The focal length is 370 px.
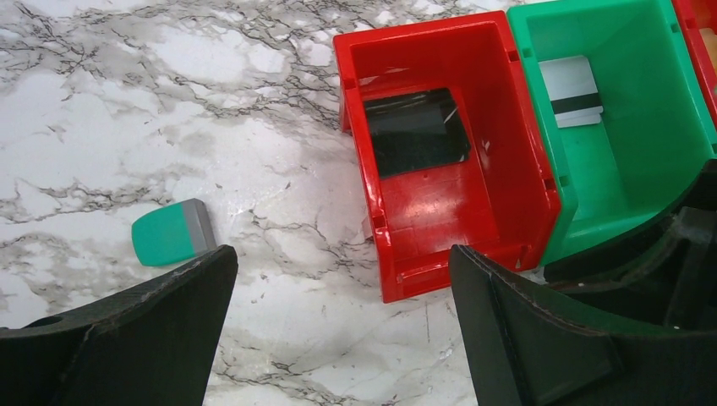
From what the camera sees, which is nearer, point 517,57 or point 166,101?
point 517,57

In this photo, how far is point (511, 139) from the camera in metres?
0.25

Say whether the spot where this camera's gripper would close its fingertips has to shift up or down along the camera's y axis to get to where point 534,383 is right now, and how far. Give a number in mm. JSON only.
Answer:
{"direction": "down", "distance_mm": 20}

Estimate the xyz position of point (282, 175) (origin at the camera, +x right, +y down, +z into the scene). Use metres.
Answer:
(-0.065, -0.026, 0.299)

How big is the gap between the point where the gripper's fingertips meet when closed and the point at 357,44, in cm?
15.0

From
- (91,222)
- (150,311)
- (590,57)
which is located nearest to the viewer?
(150,311)

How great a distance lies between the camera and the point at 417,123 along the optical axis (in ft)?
1.01

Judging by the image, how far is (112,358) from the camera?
7.3 centimetres

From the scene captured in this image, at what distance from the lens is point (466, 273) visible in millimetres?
129

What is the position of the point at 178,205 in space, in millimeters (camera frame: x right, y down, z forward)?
(-134, -2, 267)

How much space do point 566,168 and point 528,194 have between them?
28 mm

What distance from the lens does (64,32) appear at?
30.1cm

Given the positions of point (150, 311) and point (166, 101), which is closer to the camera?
point (150, 311)

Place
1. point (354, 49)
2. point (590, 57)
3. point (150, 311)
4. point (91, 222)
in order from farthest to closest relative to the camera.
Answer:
point (590, 57)
point (91, 222)
point (354, 49)
point (150, 311)

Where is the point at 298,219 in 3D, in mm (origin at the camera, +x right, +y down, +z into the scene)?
(-51, 10, 295)

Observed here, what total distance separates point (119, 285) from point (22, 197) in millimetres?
104

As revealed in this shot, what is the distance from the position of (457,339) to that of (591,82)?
252 millimetres

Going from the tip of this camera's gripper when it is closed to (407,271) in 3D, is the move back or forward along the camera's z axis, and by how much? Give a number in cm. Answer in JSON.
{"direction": "forward", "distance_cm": 9.7}

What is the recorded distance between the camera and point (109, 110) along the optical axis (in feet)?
0.97

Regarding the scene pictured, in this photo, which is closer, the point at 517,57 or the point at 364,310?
the point at 517,57

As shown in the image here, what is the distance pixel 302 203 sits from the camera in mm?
297

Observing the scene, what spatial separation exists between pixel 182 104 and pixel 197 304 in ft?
0.79

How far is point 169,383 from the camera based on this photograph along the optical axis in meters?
0.10

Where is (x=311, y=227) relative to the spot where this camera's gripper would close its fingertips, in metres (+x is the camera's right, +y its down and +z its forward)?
(-0.033, -0.003, 0.146)

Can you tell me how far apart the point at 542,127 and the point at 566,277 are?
0.345ft

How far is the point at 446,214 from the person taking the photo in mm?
303

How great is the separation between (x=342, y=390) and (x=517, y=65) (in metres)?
0.27
